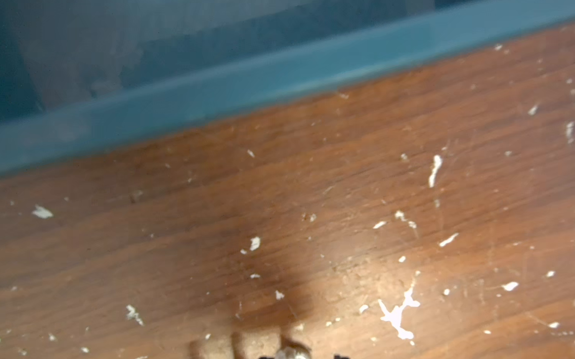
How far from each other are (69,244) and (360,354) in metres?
0.13

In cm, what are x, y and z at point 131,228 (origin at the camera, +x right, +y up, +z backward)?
(-6.1, -1.9, -10.3)

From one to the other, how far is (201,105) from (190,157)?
19mm

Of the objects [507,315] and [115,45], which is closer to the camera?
[115,45]

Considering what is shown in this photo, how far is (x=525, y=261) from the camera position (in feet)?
0.39

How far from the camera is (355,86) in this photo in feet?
0.35

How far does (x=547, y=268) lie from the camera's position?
119 mm

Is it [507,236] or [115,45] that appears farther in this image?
[507,236]

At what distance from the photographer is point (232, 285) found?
4.21 inches

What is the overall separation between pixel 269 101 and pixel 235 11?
0.03 m

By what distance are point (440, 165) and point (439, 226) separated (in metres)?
0.03

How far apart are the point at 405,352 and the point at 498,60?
0.13m

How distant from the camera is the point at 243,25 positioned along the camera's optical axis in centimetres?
9.9

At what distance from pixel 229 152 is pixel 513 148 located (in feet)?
0.41

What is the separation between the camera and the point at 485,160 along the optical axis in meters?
0.11

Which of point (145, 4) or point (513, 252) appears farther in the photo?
point (513, 252)

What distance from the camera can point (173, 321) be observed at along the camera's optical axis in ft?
0.35

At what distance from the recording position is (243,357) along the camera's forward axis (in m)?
0.11

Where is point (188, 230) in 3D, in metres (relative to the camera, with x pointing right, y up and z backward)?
(-0.039, -0.020, -0.104)

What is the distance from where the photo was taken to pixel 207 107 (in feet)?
0.33

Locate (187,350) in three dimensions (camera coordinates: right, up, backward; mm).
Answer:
(-43, -70, -107)
